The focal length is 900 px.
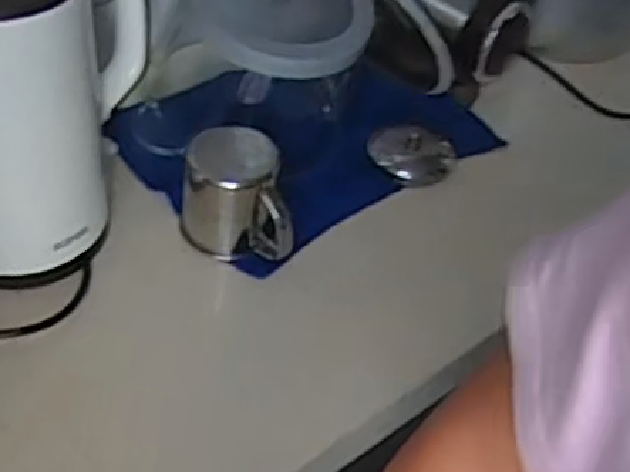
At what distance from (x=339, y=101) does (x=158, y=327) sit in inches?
12.09

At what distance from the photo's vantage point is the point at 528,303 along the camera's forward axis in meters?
0.329

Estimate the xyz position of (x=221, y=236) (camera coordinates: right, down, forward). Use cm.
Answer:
(-7.5, 0.0, 71.9)

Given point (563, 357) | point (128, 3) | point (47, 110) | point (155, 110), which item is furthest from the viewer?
point (155, 110)

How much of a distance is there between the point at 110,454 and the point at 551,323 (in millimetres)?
384

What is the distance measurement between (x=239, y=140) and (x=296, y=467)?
255 mm

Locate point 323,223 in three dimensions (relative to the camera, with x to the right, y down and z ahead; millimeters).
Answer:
(7, -11, 794)

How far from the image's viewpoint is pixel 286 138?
2.667 feet

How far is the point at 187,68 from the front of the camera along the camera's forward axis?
85.0cm

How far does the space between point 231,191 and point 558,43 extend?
1.598ft

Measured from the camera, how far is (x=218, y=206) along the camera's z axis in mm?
698

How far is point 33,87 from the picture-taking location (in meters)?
0.565

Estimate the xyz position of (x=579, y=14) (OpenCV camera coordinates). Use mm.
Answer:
(275, -232, 965)

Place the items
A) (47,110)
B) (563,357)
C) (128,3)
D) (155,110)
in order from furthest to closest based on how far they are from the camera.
1. (155,110)
2. (128,3)
3. (47,110)
4. (563,357)

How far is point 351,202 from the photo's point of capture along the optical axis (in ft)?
2.671

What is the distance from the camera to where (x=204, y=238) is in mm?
721

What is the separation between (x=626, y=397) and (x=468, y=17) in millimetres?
723

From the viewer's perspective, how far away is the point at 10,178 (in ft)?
2.009

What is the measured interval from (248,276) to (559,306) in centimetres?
44.2

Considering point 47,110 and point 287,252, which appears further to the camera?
point 287,252

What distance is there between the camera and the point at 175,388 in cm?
64.7

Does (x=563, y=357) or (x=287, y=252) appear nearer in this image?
(x=563, y=357)

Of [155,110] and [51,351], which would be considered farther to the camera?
[155,110]
